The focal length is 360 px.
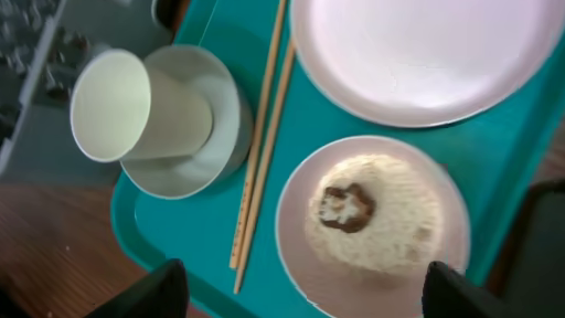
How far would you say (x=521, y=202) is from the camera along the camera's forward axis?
22.6 centimetres

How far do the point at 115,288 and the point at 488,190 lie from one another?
0.337 metres

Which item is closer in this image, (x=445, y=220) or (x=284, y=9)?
(x=445, y=220)

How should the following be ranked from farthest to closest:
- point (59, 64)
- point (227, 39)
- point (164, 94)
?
point (227, 39) > point (59, 64) > point (164, 94)

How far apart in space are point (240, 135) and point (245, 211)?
69mm

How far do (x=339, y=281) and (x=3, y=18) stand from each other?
0.462 metres

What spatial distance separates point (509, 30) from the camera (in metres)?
0.225

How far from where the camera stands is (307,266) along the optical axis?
24.8 cm

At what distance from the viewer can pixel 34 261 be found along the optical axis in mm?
393

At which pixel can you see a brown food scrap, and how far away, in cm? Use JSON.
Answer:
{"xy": [347, 205], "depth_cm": 24.1}

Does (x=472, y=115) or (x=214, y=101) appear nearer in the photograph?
(x=472, y=115)

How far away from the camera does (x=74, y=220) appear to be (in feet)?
1.233

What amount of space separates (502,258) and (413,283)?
6.1cm

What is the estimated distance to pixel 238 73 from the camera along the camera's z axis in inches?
12.37

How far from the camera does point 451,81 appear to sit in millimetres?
240

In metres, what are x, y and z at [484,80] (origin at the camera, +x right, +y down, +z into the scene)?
(0.135, -0.053, 0.229)

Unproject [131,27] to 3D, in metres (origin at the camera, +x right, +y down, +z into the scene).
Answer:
(-0.129, -0.113, 0.311)

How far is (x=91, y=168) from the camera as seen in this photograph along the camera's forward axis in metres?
0.328
